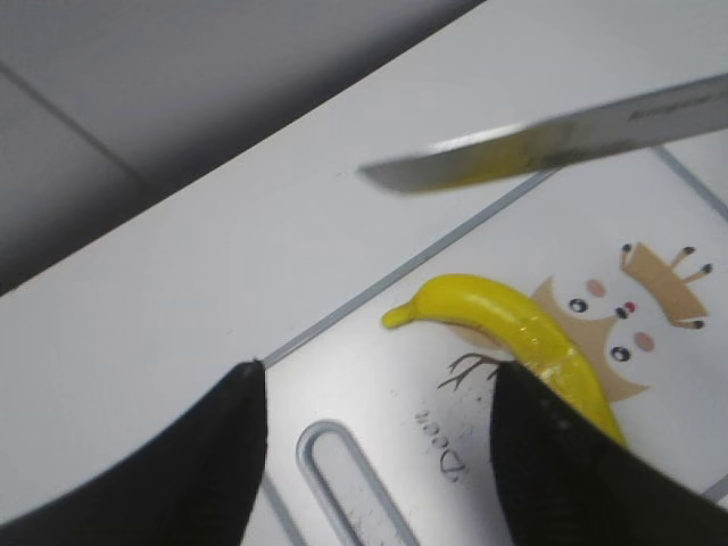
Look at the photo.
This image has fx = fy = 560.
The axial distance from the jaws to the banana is 22 cm.
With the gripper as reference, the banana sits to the right.
